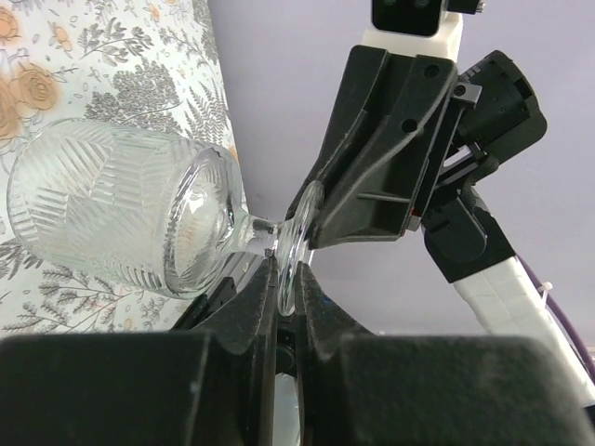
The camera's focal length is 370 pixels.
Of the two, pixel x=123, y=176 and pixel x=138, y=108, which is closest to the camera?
Pixel x=123, y=176.
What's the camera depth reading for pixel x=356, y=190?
About 164 millimetres.
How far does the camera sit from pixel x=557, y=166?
About 525 millimetres.
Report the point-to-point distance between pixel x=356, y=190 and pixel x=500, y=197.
About 505 millimetres.
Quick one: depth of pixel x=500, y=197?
About 568 millimetres.
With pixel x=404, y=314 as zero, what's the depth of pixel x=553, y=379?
About -703 millimetres.
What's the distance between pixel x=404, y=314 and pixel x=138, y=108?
About 614 millimetres.
